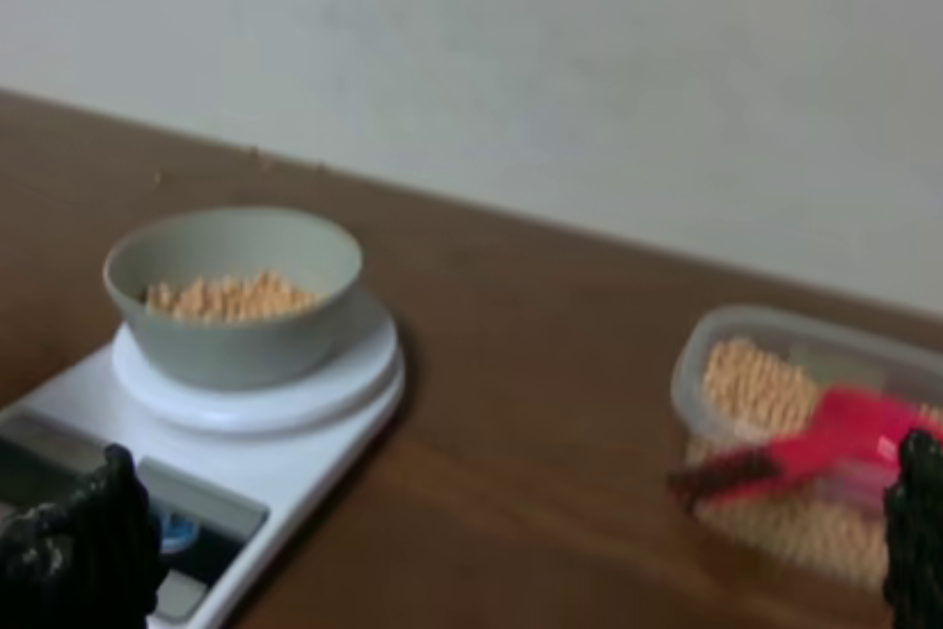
<question>find the forward offset of the bowl at x=218, y=243 from the fingertips along the gripper's axis
Tell me briefly.</question>
<answer>Still 30.1 centimeters.</answer>
<question>How far forward is the scale at x=243, y=451, measured from the fingertips along where the gripper points? Tell me briefly.</question>
<answer>19.6 centimeters from the fingertips.</answer>
<question>How big is the gap between the gripper tips and the red scoop at x=864, y=422? Tell me briefly.</question>
<answer>The gap is 28.8 centimeters.</answer>
<question>Could you tell me how far to the left or right the scale at x=243, y=451 is from the fingers? Tell me briefly.</question>
<answer>Roughly 12.1 centimeters left for the scale at x=243, y=451.</answer>
